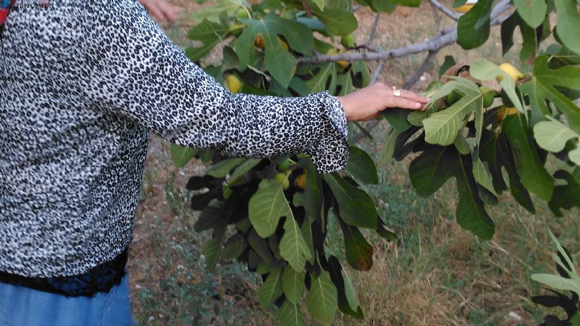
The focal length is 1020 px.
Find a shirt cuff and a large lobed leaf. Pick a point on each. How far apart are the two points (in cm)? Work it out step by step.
Shirt cuff: pixel (331, 137), depth: about 194.1 cm
Large lobed leaf: pixel (467, 185), depth: about 205.7 cm
Gap across the image: about 29.3 cm
Depth gap = 205.7 - 194.1 = 11.6 cm
Straight-line distance = sqrt(gap across the image^2 + depth gap^2) = sqrt(29.3^2 + 11.6^2) = 31.5 cm
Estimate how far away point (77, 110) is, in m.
1.845
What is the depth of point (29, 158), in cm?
190.3
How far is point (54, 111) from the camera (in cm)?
184.5
